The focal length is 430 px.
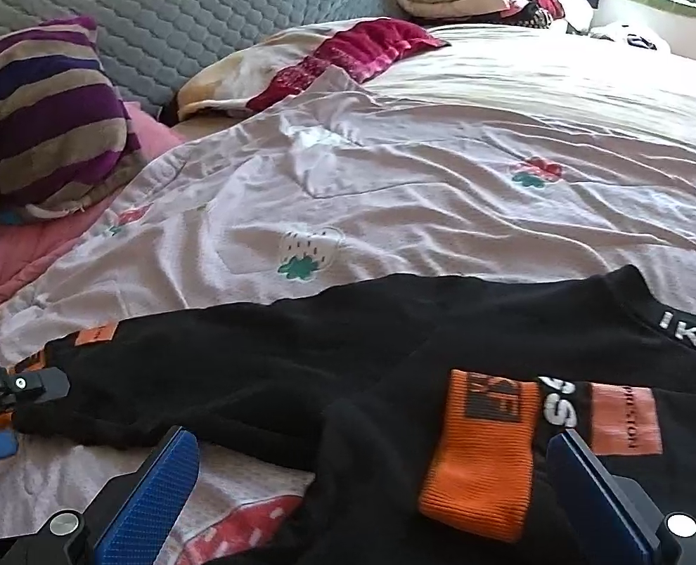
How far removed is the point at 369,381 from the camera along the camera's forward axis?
24.0cm

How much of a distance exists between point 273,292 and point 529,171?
0.984 ft

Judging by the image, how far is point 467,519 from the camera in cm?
16.5

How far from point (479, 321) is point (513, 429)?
84 mm

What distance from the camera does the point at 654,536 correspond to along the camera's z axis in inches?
2.26

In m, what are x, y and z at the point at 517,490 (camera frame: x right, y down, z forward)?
(0.077, 0.095, 0.171)

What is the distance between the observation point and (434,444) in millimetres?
211

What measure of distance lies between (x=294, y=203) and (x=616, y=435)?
370 millimetres

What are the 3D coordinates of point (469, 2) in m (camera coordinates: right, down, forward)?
(0.471, -1.158, 1.446)

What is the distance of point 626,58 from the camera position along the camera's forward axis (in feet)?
3.08

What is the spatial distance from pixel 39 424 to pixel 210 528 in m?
0.17

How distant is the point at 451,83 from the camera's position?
29.31 inches

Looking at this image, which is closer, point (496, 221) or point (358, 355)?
point (358, 355)

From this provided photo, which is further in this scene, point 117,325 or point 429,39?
point 429,39

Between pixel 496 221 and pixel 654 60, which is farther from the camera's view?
pixel 654 60

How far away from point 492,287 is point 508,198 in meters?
0.15

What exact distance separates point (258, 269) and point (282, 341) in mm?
109

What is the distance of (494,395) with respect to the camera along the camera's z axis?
216mm

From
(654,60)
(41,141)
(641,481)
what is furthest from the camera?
(654,60)

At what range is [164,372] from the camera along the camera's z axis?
28.2 cm

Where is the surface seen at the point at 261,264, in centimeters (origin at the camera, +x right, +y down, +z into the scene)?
(-7.7, -1.6, 38.0)

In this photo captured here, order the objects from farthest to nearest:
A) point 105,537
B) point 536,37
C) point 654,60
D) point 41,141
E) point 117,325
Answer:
point 536,37 > point 654,60 > point 41,141 > point 117,325 > point 105,537

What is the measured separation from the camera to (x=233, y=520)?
0.19 metres
